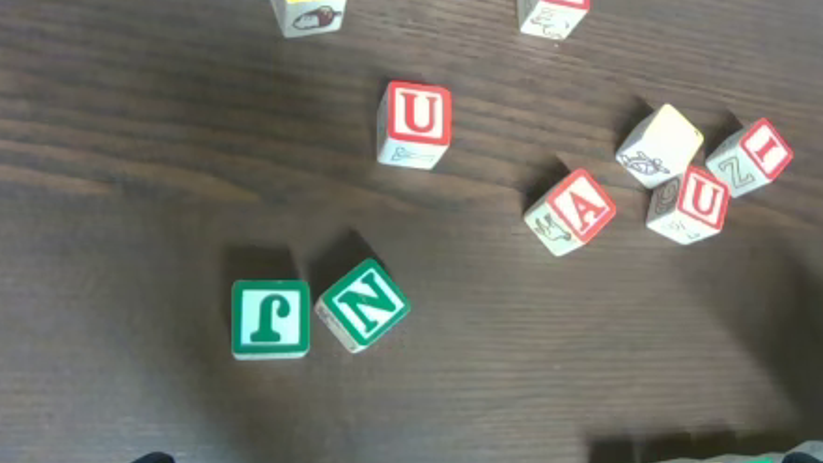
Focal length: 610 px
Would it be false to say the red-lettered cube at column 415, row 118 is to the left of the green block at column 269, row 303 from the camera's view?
yes
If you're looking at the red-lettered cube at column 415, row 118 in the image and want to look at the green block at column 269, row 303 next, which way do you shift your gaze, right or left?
left
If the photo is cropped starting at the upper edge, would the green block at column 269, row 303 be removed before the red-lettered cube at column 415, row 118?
no
